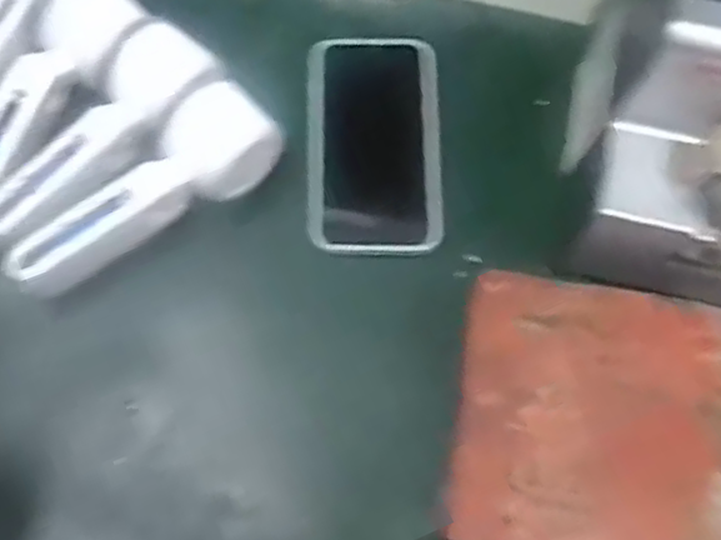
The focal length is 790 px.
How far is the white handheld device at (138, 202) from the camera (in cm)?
45.9
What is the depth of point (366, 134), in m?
0.48
